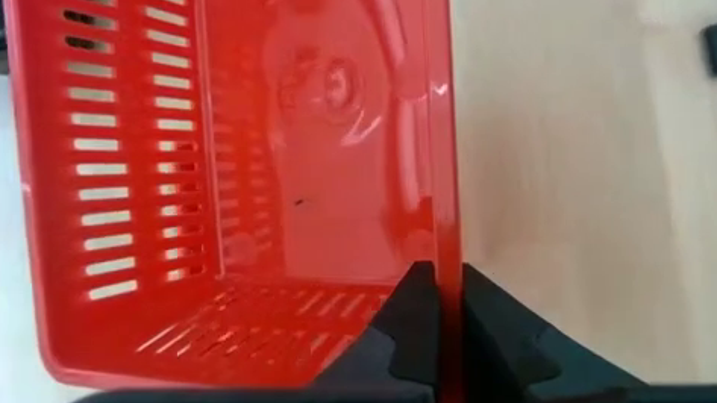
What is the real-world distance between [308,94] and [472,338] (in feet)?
0.382

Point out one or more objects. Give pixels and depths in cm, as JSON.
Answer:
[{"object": "red basket", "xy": [237, 150], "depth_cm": 17.9}]

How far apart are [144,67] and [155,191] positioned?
0.040m

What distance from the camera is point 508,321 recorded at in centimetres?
7.2

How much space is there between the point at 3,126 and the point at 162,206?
287mm

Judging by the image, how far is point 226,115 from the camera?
179mm

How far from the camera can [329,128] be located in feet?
0.556

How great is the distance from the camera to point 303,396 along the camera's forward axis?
0.116 ft

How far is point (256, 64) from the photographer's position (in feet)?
0.575

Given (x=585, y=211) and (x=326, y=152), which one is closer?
(x=326, y=152)

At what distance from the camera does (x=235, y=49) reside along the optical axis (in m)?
0.176

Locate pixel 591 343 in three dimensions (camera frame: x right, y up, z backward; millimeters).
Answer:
(118, -72, -239)

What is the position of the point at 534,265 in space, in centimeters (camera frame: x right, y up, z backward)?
(9.2, -3.4, -25.1)

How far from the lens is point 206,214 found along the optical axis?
0.178 meters

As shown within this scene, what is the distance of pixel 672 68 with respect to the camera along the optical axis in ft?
0.781

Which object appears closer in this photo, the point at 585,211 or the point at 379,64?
the point at 379,64

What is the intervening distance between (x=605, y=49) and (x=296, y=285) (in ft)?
0.664
